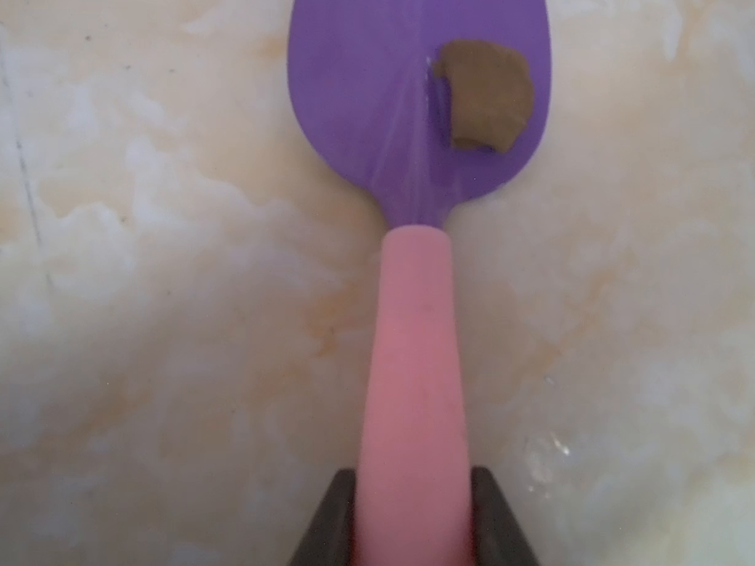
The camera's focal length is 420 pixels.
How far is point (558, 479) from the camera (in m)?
0.106
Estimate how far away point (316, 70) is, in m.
0.110
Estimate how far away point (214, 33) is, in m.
0.115
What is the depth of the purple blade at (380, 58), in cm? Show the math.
Physical span ≈ 7.2 cm
Endpoints: (287, 58), (550, 58)
Apparent span = 550 − 287 = 263 px
Depth = focal length × physical span / apparent span = 420 × 7.2 / 263 = 11.5 cm
